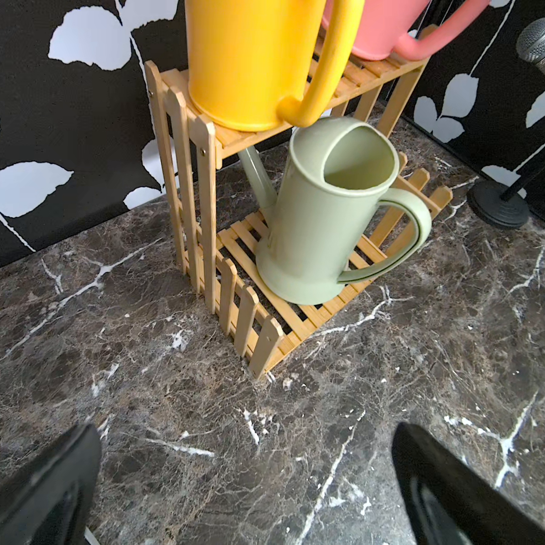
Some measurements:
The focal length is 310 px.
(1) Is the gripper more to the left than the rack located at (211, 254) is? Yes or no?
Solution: no
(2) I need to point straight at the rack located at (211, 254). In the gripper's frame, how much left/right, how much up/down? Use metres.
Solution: 0.036 to the left, 0.054 down
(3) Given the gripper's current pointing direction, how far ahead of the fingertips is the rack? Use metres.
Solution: 0.240
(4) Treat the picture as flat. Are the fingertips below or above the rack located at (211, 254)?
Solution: below
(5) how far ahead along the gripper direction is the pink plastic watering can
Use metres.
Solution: 0.267
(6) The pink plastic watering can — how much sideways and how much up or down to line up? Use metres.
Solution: 0.118 to the right, 0.131 up
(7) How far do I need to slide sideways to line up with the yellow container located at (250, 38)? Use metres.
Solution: 0.004 to the right
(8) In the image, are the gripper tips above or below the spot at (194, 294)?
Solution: below
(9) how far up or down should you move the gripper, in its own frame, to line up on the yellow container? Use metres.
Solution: 0.119 up
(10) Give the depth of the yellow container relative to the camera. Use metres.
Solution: 0.186
